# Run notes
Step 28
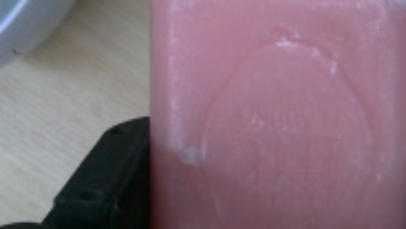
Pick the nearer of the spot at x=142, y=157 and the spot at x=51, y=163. the spot at x=142, y=157
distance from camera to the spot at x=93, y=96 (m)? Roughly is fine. about 0.20 m
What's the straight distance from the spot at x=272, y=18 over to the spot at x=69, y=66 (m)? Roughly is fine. about 0.13 m
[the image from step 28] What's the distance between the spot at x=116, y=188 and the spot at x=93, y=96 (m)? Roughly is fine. about 0.13 m
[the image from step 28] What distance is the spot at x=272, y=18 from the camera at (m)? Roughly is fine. about 0.08 m
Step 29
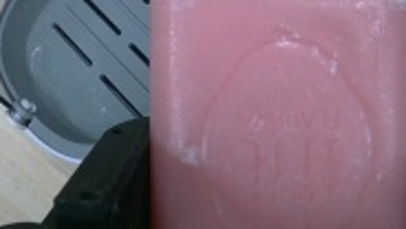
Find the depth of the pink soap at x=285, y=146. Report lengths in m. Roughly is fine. about 0.08 m
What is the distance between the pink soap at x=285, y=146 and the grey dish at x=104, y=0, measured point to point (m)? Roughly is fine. about 0.13 m
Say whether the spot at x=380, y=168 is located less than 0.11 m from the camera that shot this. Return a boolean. true
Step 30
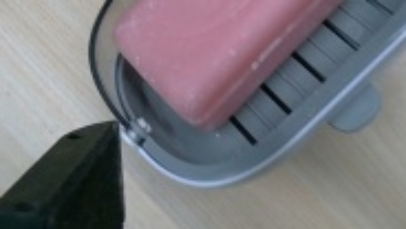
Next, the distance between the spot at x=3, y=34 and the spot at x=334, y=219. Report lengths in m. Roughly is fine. about 0.18 m
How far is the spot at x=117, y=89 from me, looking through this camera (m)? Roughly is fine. about 0.18 m
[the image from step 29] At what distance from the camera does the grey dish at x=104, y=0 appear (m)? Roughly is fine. about 0.20 m
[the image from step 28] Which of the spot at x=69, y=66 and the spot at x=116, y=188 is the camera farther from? the spot at x=69, y=66
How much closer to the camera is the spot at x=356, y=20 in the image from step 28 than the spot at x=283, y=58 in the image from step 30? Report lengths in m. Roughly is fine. 0.09 m
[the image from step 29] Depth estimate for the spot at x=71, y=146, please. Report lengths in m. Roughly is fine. about 0.18 m
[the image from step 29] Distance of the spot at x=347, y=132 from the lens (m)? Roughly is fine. about 0.08 m
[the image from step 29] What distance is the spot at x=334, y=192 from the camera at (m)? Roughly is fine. about 0.08 m
